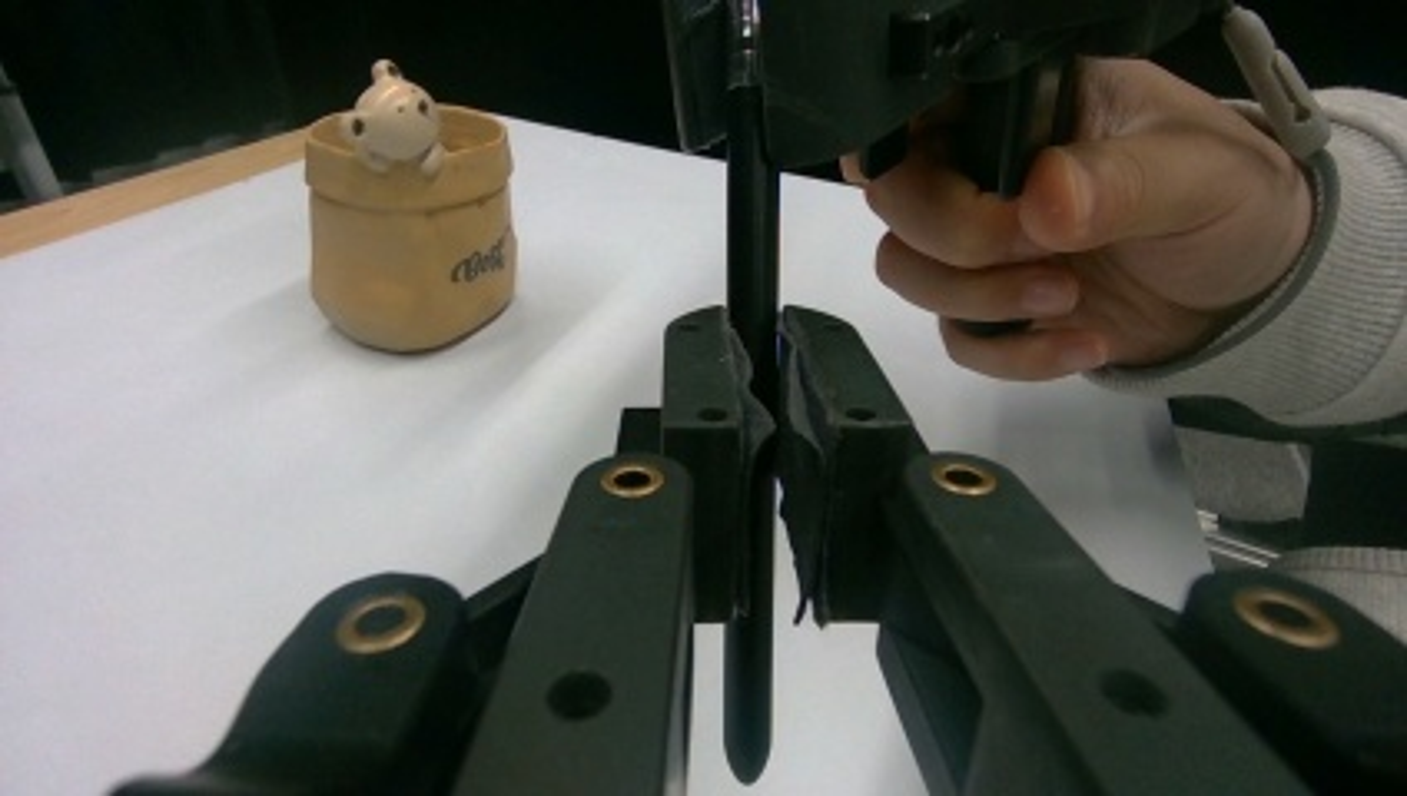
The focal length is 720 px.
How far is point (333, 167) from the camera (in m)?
0.254
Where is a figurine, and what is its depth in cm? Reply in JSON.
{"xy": [393, 124], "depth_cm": 23.5}
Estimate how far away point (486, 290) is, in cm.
29.9
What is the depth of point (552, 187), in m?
0.459
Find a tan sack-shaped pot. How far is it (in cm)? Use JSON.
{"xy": [413, 230], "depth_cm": 26.5}
